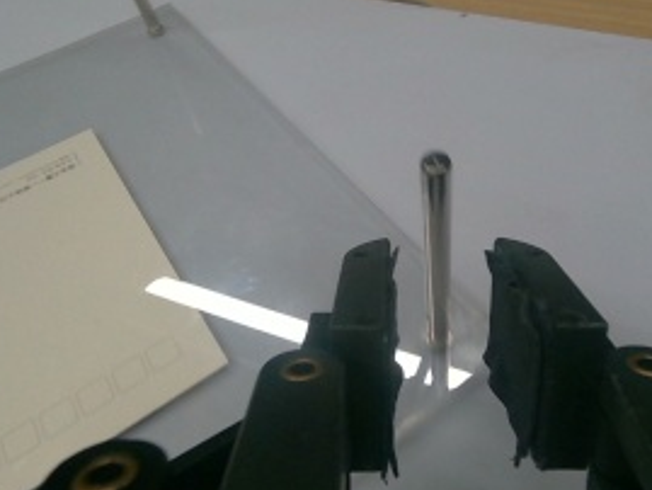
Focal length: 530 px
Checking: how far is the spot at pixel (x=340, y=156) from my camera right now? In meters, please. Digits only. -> 0.207
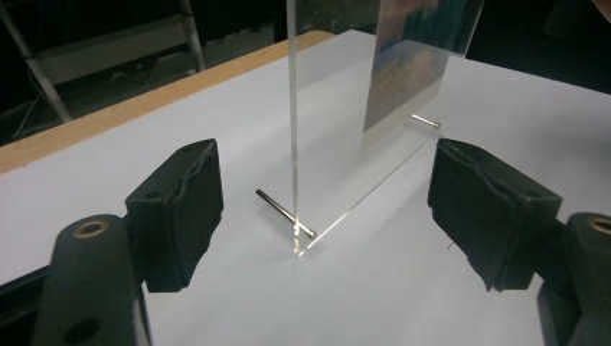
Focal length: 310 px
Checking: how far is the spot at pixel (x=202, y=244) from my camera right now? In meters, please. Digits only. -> 0.089
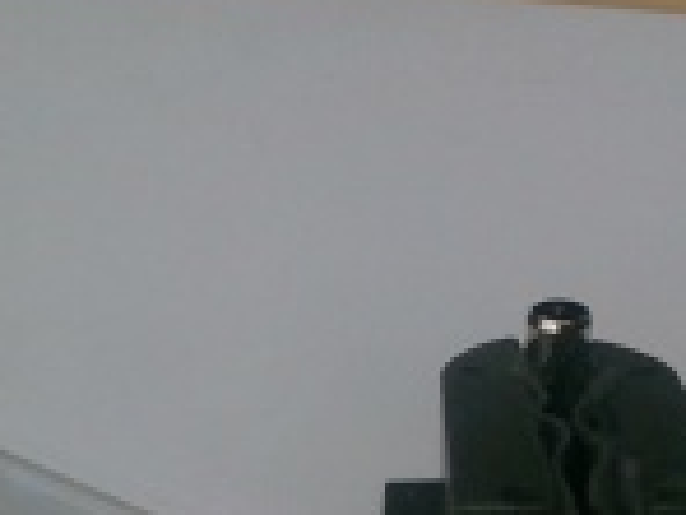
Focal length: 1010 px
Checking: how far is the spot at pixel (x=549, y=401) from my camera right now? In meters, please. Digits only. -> 0.095
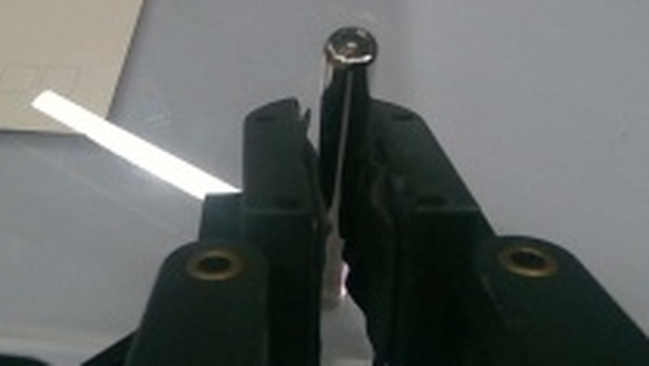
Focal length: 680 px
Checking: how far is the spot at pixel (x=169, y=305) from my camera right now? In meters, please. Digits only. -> 0.064
